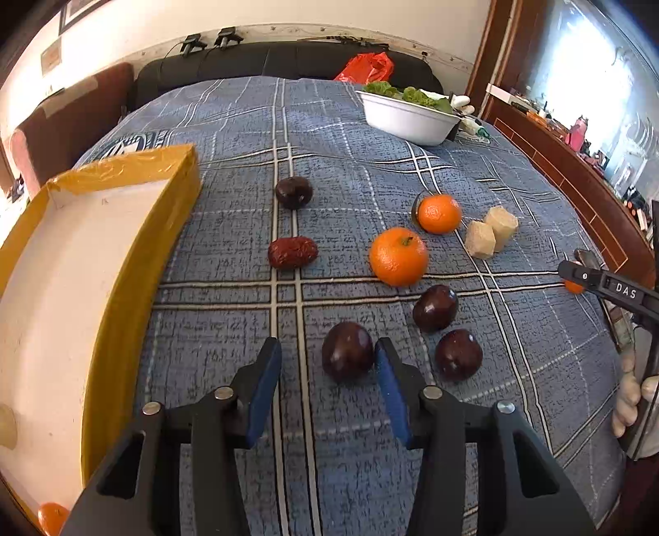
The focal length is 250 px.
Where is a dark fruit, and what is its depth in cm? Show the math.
Pixel: (293, 192)
Opposite edges: (277, 200), (310, 183)
Size in the image = √((310 − 277)² + (200 − 183)²) = 37 px
True size ≈ 2.8 cm
Distance = focal length × true size / size in the image = 250 × 2.8 / 37 = 18.9 cm
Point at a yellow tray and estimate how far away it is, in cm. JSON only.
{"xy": [123, 288], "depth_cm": 9.2}
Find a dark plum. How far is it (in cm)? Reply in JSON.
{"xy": [347, 356], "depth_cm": 10.8}
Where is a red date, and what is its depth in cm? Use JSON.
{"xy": [292, 252], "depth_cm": 14.8}
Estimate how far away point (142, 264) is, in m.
0.11
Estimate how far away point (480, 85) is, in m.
1.02
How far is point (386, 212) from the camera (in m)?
0.21
